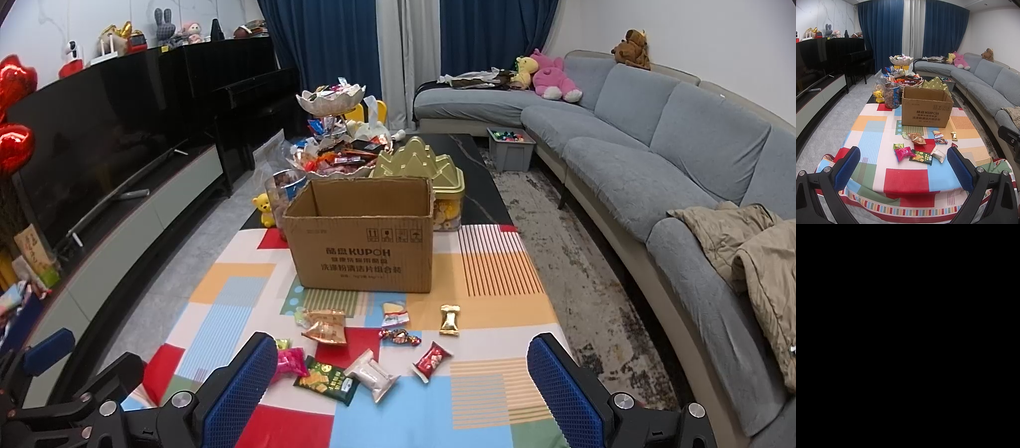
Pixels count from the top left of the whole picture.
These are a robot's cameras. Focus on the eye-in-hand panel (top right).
[request] Judging by depth only, is the gold-wrapped candy at pixel (954, 136) nearer to the viewer than the patchwork tablecloth at pixel (905, 179)? (yes/no)
[reply] no
[request] The pink packet at pixel (904, 153) or the open cardboard box at pixel (926, 110), farther from camera? Reply in plain English.
[reply] Between the pink packet at pixel (904, 153) and the open cardboard box at pixel (926, 110), the one lying at greater depth is the open cardboard box.
[request] What's the range from the camera to the orange packet at pixel (917, 139)? No need to be exact. Reply in plain English.
[reply] Along the camera's viewing axis, the orange packet at pixel (917, 139) is 16 inches out.
[request] Quick one: how much further out is the point at (981, 68) than the point at (988, 129)? No need to be exact. Reply in plain English.
[reply] The distance from the camera to the point at (981, 68) minus the distance to the point at (988, 129) comes out to 23 inches.
[request] which one closer to camera, the white packet at pixel (938, 154) or the point at (862, 53)? Reply in plain English.
[reply] Depth-wise, of the white packet at pixel (938, 154) and the point at (862, 53), the nearer is the white packet at pixel (938, 154).
[request] Give me the direct distance from the patchwork tablecloth at pixel (905, 179) to the pink packet at pixel (904, 153). No need to be exact. Reply in plain English.
[reply] Going straight from the patchwork tablecloth at pixel (905, 179) to the pink packet at pixel (904, 153) covers 4 inches.
